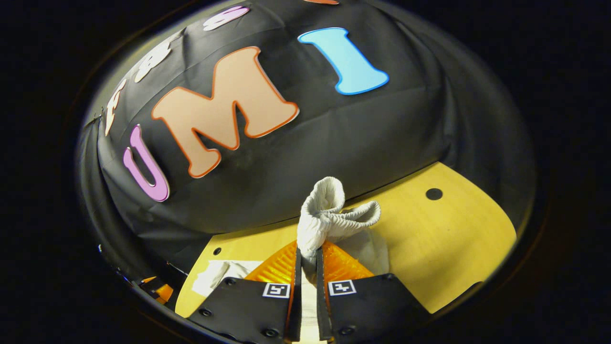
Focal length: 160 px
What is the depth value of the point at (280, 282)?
6.1 cm

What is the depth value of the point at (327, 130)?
28.9 cm

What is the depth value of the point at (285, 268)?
7.5 cm

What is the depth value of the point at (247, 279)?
5.3 cm

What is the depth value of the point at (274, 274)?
6.8 cm

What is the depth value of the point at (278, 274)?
6.8 cm

